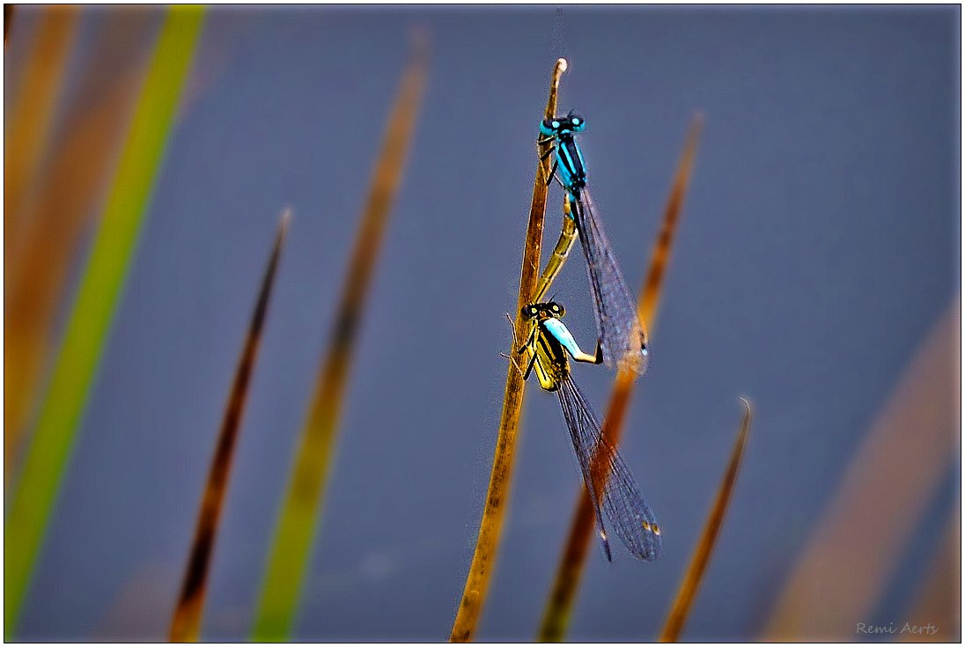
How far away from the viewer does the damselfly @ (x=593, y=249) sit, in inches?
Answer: Close to 3.3 in.
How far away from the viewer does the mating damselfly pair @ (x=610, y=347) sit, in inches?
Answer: Close to 3.3 in.
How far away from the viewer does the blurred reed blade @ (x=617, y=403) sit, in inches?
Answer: Close to 3.4 in.
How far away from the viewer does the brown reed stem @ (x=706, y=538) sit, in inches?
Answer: Close to 3.3 in.
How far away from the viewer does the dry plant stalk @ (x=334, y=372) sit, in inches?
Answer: Close to 3.6 in.
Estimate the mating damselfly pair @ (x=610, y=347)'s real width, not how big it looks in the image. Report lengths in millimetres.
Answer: 11 mm wide.
